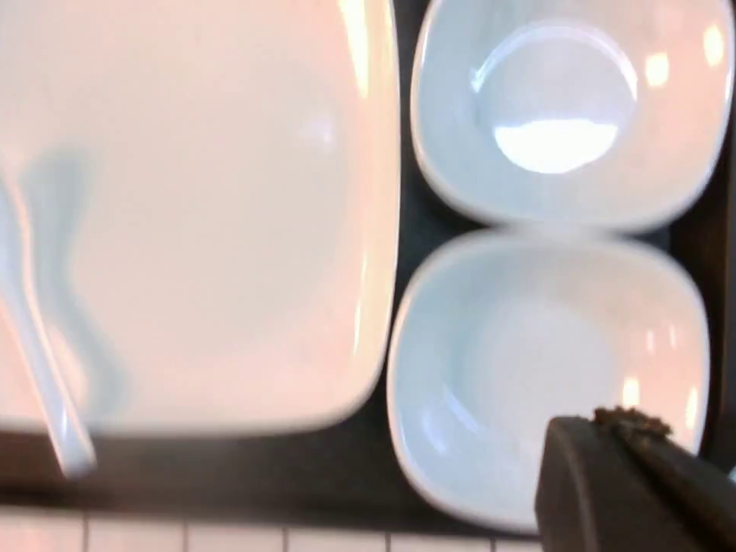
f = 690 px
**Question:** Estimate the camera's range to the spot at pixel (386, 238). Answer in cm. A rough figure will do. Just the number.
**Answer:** 32

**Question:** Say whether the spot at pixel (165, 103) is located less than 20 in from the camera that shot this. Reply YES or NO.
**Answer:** YES

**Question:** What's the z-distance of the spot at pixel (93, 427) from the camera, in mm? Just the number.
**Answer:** 324

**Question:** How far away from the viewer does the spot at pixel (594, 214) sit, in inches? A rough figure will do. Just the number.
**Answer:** 12

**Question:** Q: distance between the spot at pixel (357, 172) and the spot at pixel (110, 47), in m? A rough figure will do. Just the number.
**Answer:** 0.13

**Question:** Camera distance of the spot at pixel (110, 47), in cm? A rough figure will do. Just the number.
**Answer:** 33

